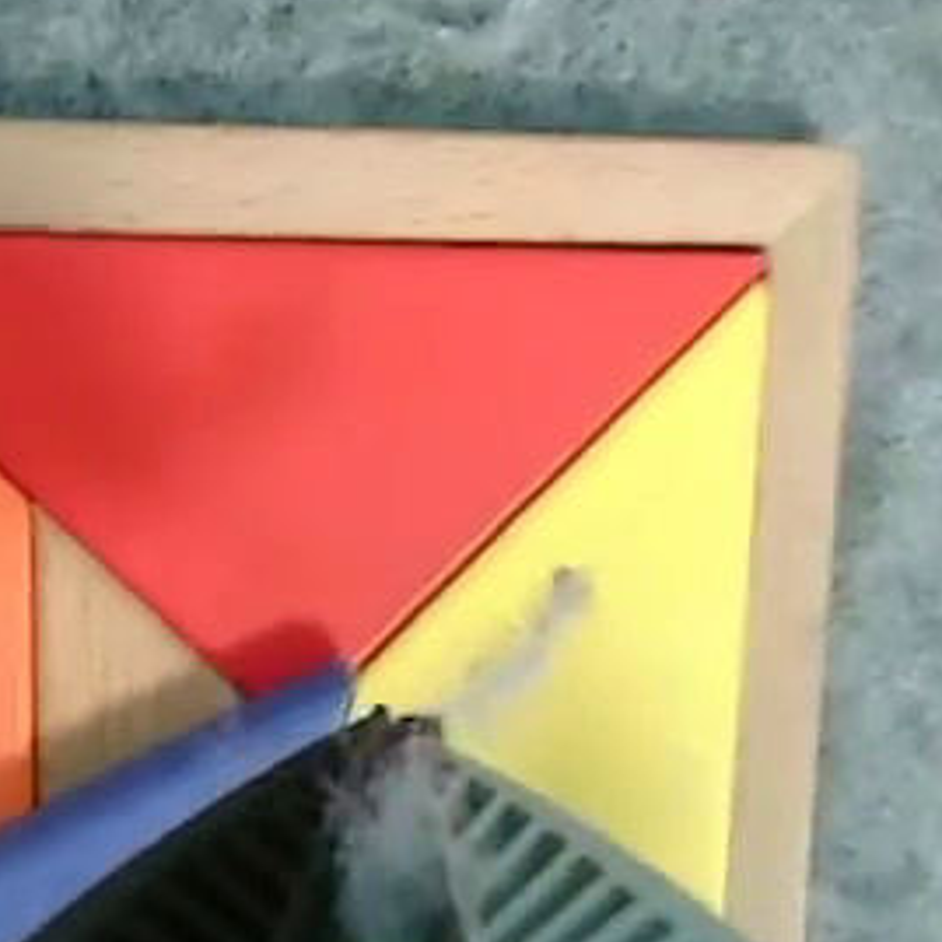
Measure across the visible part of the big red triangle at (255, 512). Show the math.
Physical size ≈ 4.4 cm
Edge pixels: (252, 691), (262, 243)
Size in pixels = sqrt((262 - 252)^2 + (691 - 243)^2) = 448 px
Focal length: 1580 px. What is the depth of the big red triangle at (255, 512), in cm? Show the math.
Depth = focal length * physical size / size in pixels = 1580 * 4.4 / 448 = 15.5 cm
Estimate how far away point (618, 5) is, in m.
0.163
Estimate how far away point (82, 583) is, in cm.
15.3
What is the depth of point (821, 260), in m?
0.164
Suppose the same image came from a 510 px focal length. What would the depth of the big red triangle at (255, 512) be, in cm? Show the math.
Depth = focal length * physical size / size in pixels = 510 * 4.4 / 448 = 5.0 cm
